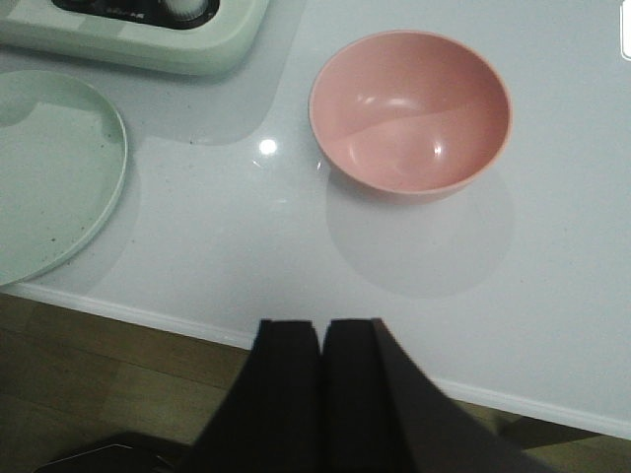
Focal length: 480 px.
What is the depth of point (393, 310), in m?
0.330
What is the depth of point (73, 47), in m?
0.381
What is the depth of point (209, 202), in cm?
36.8
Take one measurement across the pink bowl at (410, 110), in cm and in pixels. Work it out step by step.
Physical size ≈ 13.5 cm
Opposite edges: (313, 89), (506, 135)
Size in pixels = √((506 - 313)² + (135 - 89)²) = 198 px
